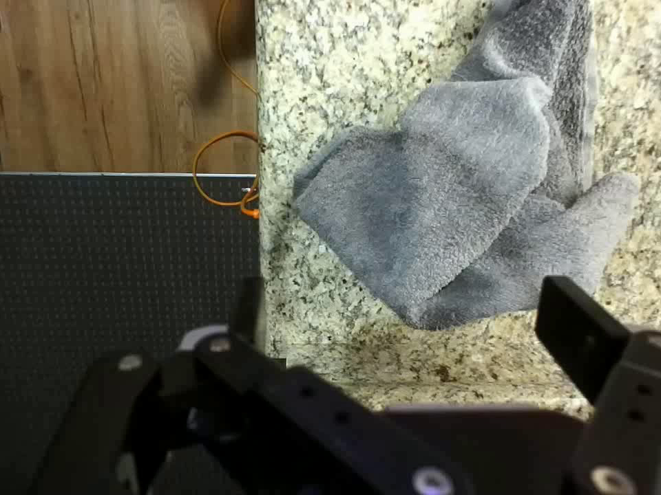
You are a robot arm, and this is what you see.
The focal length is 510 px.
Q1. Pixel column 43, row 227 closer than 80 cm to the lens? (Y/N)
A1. N

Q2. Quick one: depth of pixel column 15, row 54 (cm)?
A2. 121.3 cm

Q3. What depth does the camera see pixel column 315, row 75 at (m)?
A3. 0.480 m

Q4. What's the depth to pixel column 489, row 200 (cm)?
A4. 38.6 cm

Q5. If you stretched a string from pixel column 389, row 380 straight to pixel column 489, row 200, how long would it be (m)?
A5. 0.237 m

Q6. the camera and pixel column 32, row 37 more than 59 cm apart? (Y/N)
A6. Y

